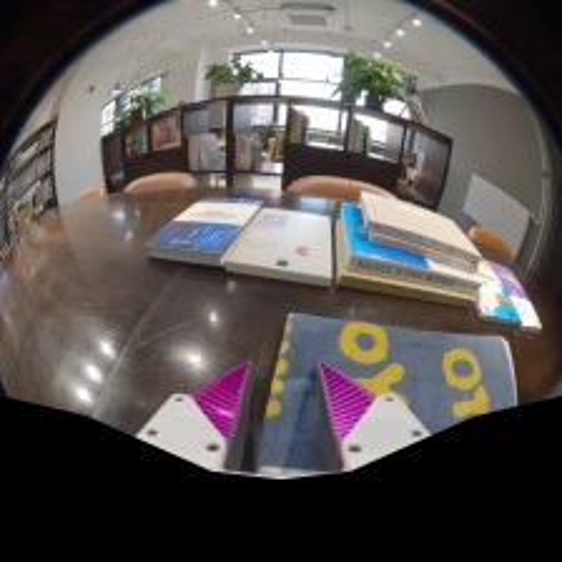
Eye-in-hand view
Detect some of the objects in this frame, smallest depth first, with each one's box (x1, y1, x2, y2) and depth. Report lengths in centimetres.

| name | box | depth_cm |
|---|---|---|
| blue book | [256, 309, 517, 474] | 16.3 |
| blue book | [339, 203, 482, 296] | 27.2 |
| white book | [369, 231, 479, 273] | 27.6 |
| white book | [361, 193, 482, 263] | 29.4 |
| blue book | [146, 198, 263, 266] | 33.3 |
| white book | [223, 208, 334, 286] | 33.9 |
| orange chair | [289, 176, 396, 203] | 64.5 |
| orange chair | [123, 173, 196, 193] | 70.7 |
| dark wooden bookshelf | [100, 95, 452, 211] | 111.2 |
| white book | [188, 135, 201, 171] | 129.6 |
| white book | [201, 133, 221, 171] | 133.4 |

